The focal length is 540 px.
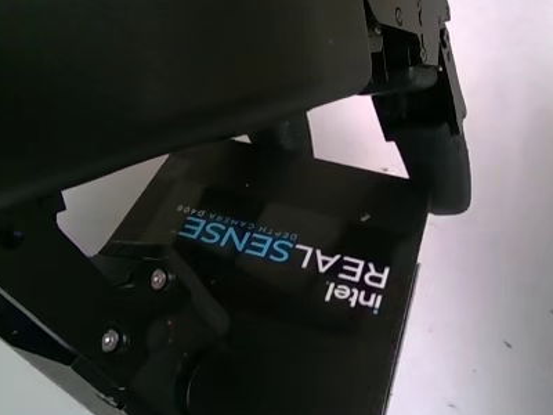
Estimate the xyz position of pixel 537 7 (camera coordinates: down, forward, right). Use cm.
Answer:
(-14.3, 37.2, 18.6)

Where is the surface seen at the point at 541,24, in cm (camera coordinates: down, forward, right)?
(-12.9, 36.4, 18.6)

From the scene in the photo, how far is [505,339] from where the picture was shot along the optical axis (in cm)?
23.9

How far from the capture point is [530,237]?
273 millimetres

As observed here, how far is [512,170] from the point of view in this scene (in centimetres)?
29.7

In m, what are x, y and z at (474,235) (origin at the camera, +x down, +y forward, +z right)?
(0.015, 0.270, 0.101)

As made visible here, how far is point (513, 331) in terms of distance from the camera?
24.1cm

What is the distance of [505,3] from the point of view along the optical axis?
36.7 cm

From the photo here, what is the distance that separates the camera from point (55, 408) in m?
0.194

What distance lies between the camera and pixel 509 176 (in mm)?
295

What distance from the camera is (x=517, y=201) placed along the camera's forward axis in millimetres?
286

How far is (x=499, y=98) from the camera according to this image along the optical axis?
0.323m
